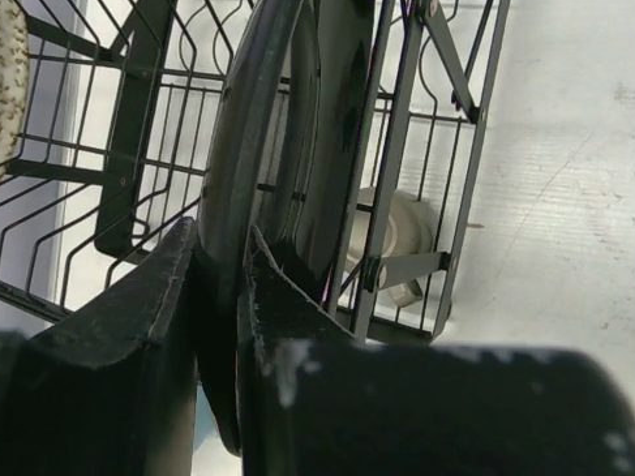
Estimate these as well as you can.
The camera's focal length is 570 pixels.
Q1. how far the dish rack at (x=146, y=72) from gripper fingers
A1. 0.367 meters.

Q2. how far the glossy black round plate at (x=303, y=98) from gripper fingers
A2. 0.046 meters.

